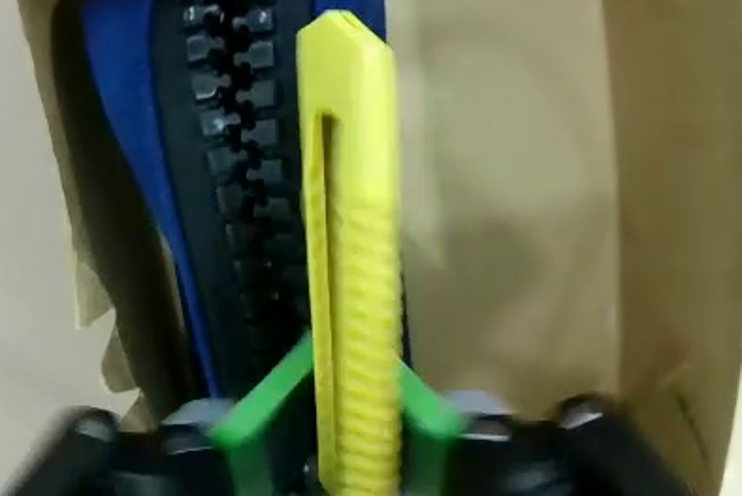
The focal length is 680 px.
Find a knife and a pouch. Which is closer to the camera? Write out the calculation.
Knife: at (351, 264), depth ≈ 10.9 cm
Pouch: at (134, 74), depth ≈ 14.9 cm
Compare the depths: 10.9 < 14.9
Closer: knife
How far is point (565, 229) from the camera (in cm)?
25.7
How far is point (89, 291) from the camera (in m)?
0.159
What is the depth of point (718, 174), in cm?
18.7
